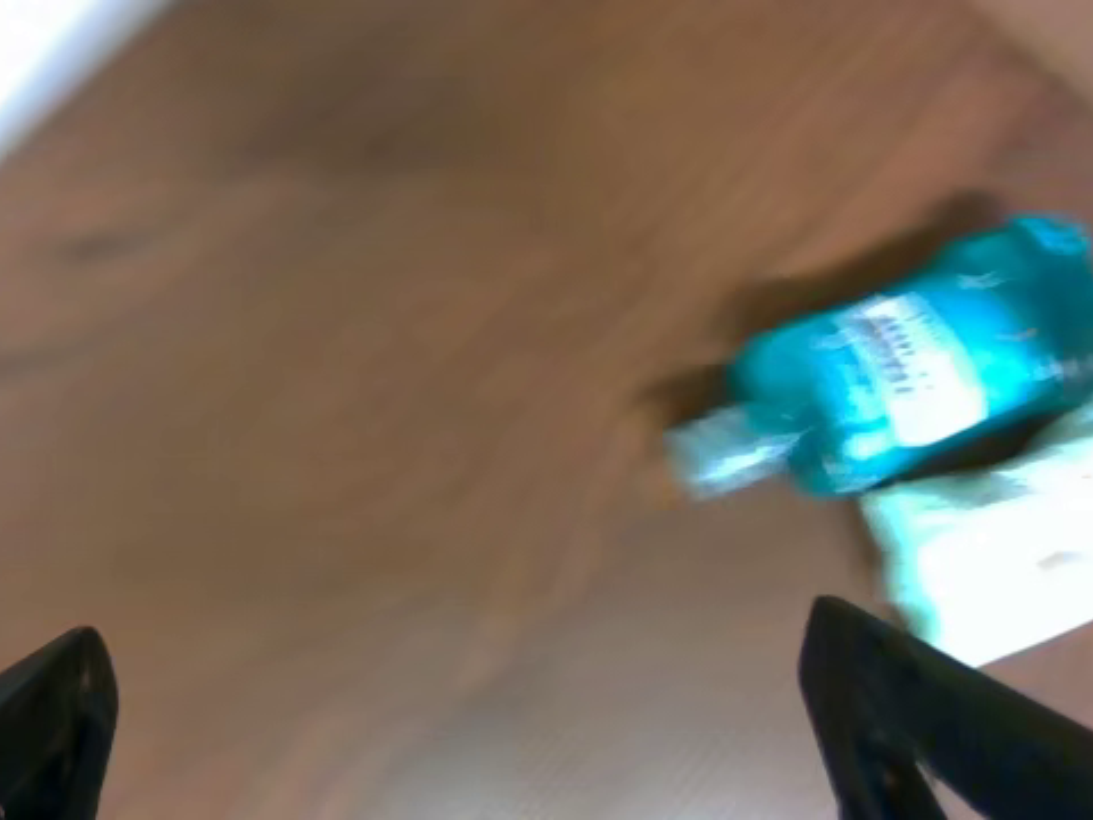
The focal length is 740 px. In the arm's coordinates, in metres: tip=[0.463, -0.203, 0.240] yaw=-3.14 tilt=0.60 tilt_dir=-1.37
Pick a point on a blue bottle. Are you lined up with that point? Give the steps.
Blue bottle: at (978, 349)
Where the gripper would land, going straight down: (509, 566)
Offset right in the picture ≈ 0.198 m
Offset up in the picture ≈ 0.093 m
Picture right, in the arm's axes = (cos(yaw), sin(yaw)) = (cos(-3.14), sin(-3.14)) = (-1.000, -0.002)
Picture up, in the arm's axes = (-sin(yaw), cos(yaw)) = (0.002, -1.000)
Move = offset right * picture right + offset up * picture up = 0.198 * (-1.000, -0.002) + 0.093 * (0.002, -1.000) = (-0.198, -0.093) m
New position = tip + move = (0.463, -0.203) + (-0.198, -0.093) = (0.265, -0.296) m
Length of the move = sqrt((-0.198)^2 + (-0.093)^2) = 0.219 m
Lined up (within 0.02 m)? 0.219 >= 0.02, so no
